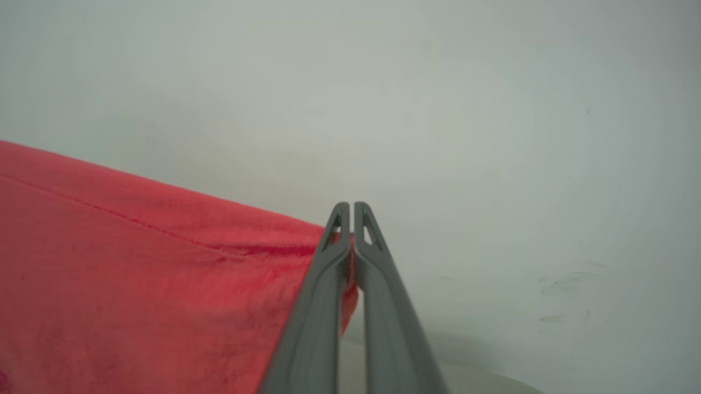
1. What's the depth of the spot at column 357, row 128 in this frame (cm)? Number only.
37.9
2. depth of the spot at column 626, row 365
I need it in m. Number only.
0.487
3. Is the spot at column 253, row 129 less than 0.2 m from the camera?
No
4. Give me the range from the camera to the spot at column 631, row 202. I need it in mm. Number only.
349
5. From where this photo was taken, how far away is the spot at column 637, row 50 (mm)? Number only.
279
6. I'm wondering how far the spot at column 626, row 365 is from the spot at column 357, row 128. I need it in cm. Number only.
69.4
